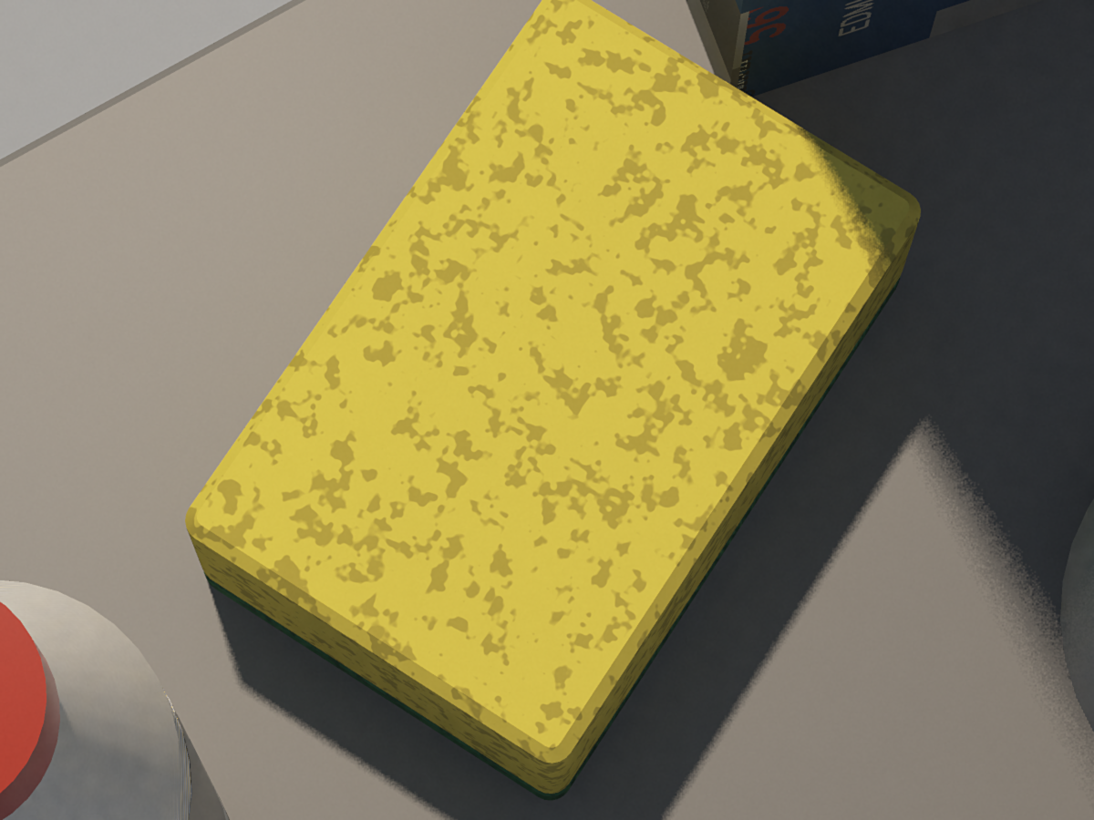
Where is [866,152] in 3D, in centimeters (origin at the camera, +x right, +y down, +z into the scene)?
(5.5, -4.4, 62.9)

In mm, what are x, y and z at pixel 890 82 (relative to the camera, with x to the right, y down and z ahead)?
(60, -57, 632)

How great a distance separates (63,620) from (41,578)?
5.31 inches

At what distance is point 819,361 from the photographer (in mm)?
579

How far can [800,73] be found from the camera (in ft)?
2.06

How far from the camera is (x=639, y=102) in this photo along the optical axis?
0.59m

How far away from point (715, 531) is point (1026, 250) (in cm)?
8.9

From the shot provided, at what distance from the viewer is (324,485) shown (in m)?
0.57

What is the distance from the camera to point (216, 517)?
0.57 meters

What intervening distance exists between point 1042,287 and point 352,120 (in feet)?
0.40

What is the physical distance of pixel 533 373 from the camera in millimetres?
578

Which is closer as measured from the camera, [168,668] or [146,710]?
[146,710]

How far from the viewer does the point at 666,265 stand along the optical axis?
0.58 meters

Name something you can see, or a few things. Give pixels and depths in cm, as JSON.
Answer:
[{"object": "sponge", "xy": [553, 391], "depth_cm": 57.7}]

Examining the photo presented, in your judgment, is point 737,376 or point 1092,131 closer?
point 737,376

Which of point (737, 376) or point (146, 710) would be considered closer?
point (146, 710)

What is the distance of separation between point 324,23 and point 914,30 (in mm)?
102

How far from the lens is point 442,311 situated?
0.58m
